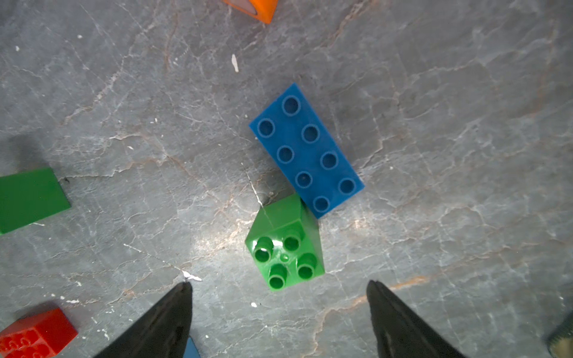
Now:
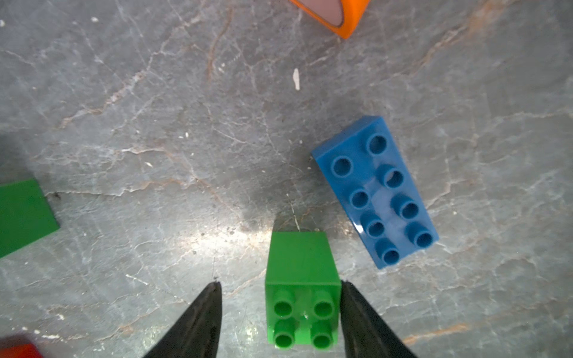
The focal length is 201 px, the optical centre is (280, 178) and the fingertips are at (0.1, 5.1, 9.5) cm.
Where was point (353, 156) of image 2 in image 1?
[273, 117]
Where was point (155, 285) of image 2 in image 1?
[147, 251]
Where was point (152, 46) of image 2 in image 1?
[122, 51]
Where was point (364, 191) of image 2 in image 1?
[287, 147]
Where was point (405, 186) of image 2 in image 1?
[322, 139]
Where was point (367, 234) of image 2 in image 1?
[297, 185]
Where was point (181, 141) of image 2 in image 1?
[152, 126]
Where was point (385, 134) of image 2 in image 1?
[296, 96]
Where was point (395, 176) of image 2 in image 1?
[311, 131]
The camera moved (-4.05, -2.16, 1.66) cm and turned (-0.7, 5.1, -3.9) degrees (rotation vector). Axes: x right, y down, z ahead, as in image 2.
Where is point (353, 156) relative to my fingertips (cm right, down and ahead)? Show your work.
Same point in image 1: (273, 117)
Lens distortion: small
Without the rotation = (273, 117) rotated by (0.7, -5.1, 3.9) degrees = (259, 113)
Shift in x = 259 - 353 = -94 px
Pixels from centre = 259 - 280 = -21 px
Depth = (focal length * move right - pixels from centre * move ahead) / shift = (201 * (-4.05) - (-21) * 1.66) / (-94) = (-814.05 - (-34.86)) / (-94) = -779.19 / (-94) = 8.3 cm
Right of the camera = (x - centre x) * depth / focal length = (353 - 280) * 8.3 / 201 = 3.0 cm
Down from the camera = (y - centre y) * depth / focal length = (156 - 178) * 8.3 / 201 = -0.9 cm
Offset = (right, down, depth) - fingertips = (3.0, -0.9, 8.3) - (0.1, 5.1, 9.5) = (2.9, -6.0, -1.2) cm
Between the fingers? no
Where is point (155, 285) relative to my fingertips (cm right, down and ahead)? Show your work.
Same point in image 1: (147, 251)
Lens distortion: small
Without the rotation = (147, 251) rotated by (0.7, -5.1, 3.9) degrees = (115, 243)
Shift in y = 243 - 285 = -42 px
Pixels from centre = 243 - 178 = 65 px
Depth = (focal length * move down - pixels from centre * move ahead) / shift = (201 * (-2.16) - 65 * 1.66) / (-42) = (-434.16 - 107.9) / (-42) = -542.06 / (-42) = 12.9 cm
Right of the camera: about -8.0 cm
Down from the camera: about 6.4 cm
Offset = (right, down, depth) - fingertips = (-8.0, 6.4, 12.9) - (0.1, 5.1, 9.5) = (-8.1, 1.3, 3.4) cm
Between the fingers? no
